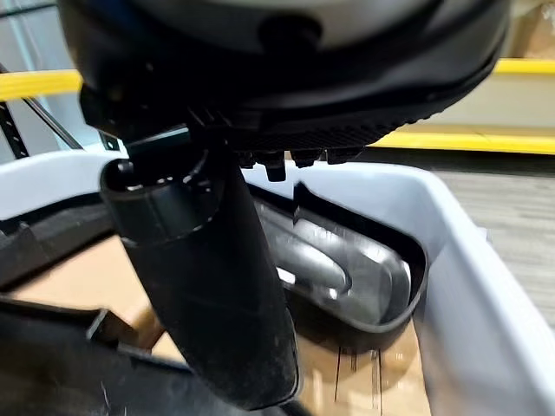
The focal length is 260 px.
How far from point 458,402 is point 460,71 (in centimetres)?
16.0

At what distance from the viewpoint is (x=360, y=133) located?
0.218ft

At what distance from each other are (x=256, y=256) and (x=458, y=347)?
144 millimetres

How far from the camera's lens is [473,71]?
4.8 centimetres

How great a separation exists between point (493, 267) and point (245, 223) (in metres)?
0.14

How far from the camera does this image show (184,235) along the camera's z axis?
0.06 meters

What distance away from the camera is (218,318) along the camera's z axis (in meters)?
0.07

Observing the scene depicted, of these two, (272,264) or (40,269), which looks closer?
(272,264)

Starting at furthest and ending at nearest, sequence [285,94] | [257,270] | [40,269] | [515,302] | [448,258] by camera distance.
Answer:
1. [40,269]
2. [448,258]
3. [515,302]
4. [257,270]
5. [285,94]

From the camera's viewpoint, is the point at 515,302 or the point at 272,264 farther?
the point at 515,302

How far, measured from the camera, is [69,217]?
0.30m

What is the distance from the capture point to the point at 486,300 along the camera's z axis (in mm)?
131

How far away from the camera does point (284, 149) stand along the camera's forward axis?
73 mm

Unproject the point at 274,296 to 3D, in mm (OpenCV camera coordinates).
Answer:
(0, 25, 81)

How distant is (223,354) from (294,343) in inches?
1.14

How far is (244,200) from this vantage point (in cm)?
7.1

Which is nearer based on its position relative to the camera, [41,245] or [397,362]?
[397,362]

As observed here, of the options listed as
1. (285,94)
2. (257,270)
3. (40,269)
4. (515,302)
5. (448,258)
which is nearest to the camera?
(285,94)

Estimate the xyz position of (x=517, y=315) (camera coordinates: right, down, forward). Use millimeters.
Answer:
(103, 43, 111)

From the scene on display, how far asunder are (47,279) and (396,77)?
12.80 inches

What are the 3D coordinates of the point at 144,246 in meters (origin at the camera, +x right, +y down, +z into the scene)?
(-0.031, 0.007, 0.062)

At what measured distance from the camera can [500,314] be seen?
11.8 cm
